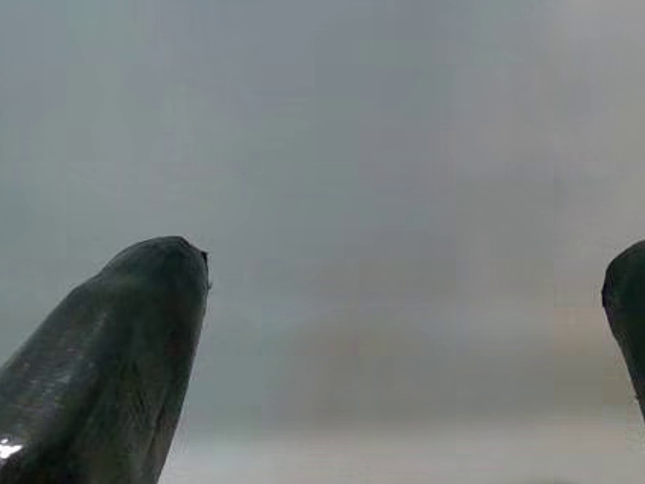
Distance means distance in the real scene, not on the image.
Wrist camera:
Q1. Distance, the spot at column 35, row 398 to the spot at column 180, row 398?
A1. 0.028 meters

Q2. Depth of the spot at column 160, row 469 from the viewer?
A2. 0.082 meters

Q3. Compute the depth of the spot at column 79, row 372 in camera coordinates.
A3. 0.064 meters

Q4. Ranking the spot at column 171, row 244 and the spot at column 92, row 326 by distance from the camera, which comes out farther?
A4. the spot at column 171, row 244

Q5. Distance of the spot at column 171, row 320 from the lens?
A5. 0.080 meters

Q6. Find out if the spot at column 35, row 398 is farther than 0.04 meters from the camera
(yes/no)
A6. yes

